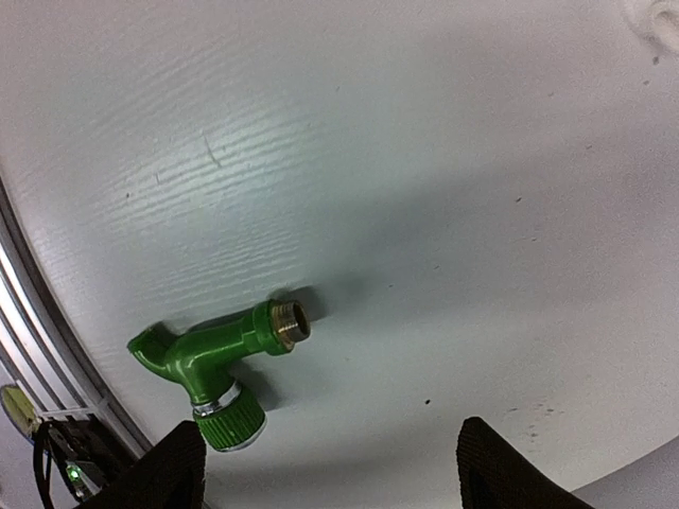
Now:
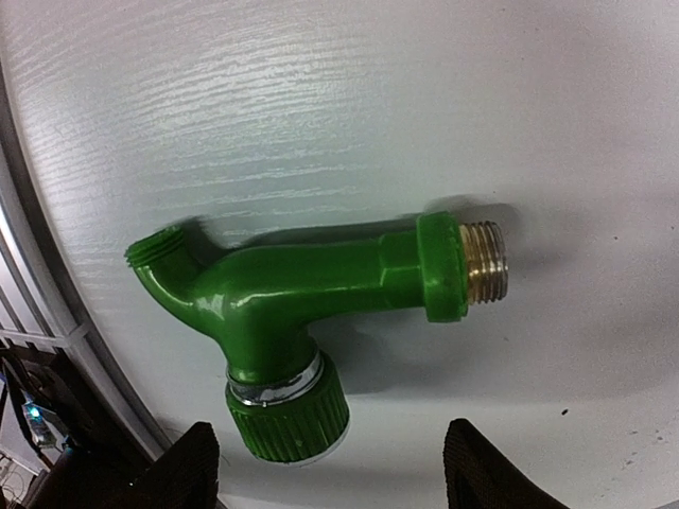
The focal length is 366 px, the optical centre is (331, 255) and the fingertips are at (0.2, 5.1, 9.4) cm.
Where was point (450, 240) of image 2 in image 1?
[264, 316]
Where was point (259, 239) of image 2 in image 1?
[193, 327]
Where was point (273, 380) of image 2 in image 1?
[212, 399]
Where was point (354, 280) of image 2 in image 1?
[232, 341]
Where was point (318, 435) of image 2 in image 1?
[242, 427]
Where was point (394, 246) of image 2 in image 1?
[246, 322]
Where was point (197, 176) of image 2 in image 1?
[156, 300]
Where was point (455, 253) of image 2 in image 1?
[267, 322]
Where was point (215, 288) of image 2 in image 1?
[175, 357]
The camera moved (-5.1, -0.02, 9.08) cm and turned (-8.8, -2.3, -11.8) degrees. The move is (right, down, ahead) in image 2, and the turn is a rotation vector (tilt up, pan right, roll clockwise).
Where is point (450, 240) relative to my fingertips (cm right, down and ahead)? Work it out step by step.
In image 1: (264, 316)
Lens distortion: small
Corrected for the turn = (264, 316) rotated by (8.8, 2.3, 11.8) degrees = (275, 246)
Disparity in x = 275 - 450 = -175 px
Pixels from centre = 275 - 331 = -56 px
Depth = (focal length * move right - pixels from centre * move ahead) / disparity = (366 * (-5.1) - (-56) * 9.08) / (-175) = (-1866.6 - (-508.48)) / (-175) = -1358.12 / (-175) = 7.8 cm
Right of the camera = (x - centre x) * depth / focal length = (450 - 331) * 7.8 / 366 = 2.5 cm
Down from the camera = (y - centre y) * depth / focal length = (240 - 255) * 7.8 / 366 = -0.3 cm
From the fingertips = (right, down, depth) - fingertips = (2.5, -0.3, 7.8) - (0.2, 5.1, 9.4) = (2.3, -5.4, -1.6) cm
If I closed now, would that point be between the fingertips? no
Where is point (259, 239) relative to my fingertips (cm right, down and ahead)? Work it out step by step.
In image 1: (193, 327)
Lens distortion: too large to triangulate
Estimated depth: about 10.9 cm
Right of the camera = (x - centre x) * depth / focal length = (259 - 331) * 10.9 / 366 = -2.1 cm
Down from the camera = (y - centre y) * depth / focal length = (239 - 255) * 10.9 / 366 = -0.5 cm
From the fingertips = (right, down, depth) - fingertips = (-2.1, -0.5, 10.9) - (0.2, 5.1, 9.4) = (-2.3, -5.6, 1.5) cm
If I closed now, would that point be between the fingertips? no
